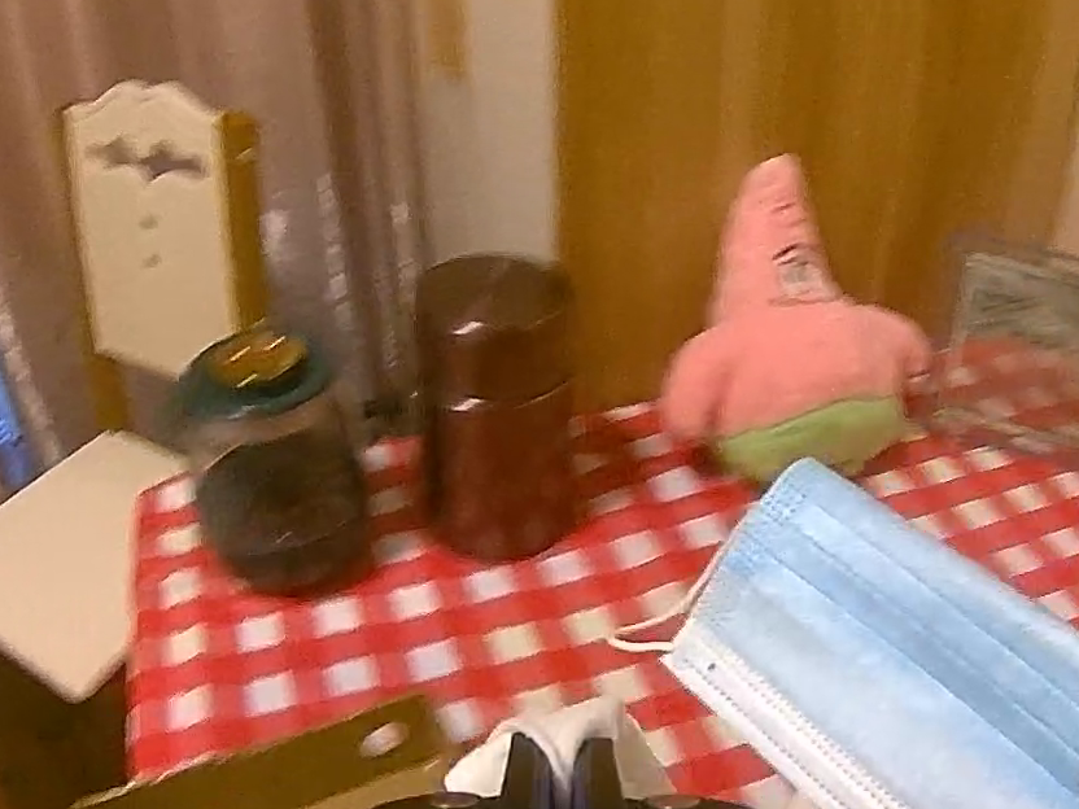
Input: If this photo were cut into a left photo and a right photo, which one, right or left, would the mask mostly fit into?
Output: right
Input: On the horizontal interval spanning the centers of the dark brown canister and the mask, which end, left or right, is the mask at?
Output: right
Input: Should the photographer's focus distance for the dark brown canister be set farther or nearer compared with that for the mask?
Output: farther
Input: First claim: the dark brown canister is closer to the camera than the mask. Second claim: the mask is closer to the camera than the dark brown canister. Which should be accepted, the first claim or the second claim?
Output: the second claim
